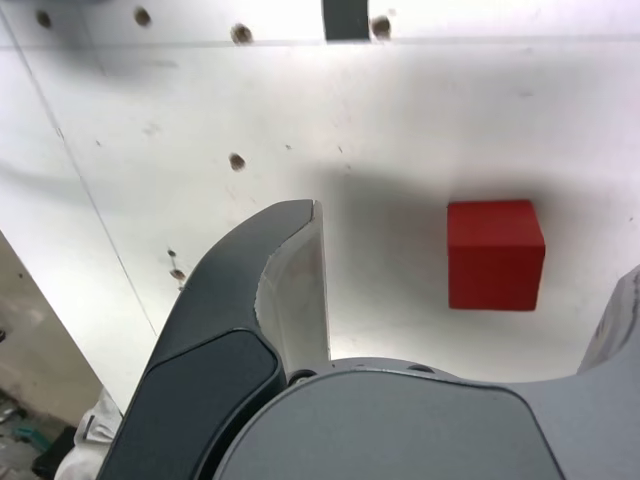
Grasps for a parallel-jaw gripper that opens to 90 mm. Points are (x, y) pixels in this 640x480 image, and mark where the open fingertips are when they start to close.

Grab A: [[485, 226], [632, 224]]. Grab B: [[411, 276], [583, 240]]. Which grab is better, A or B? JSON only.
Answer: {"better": "B", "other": "finger_hits_object"}

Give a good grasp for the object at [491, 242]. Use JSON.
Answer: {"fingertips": [[424, 243], [555, 241]]}

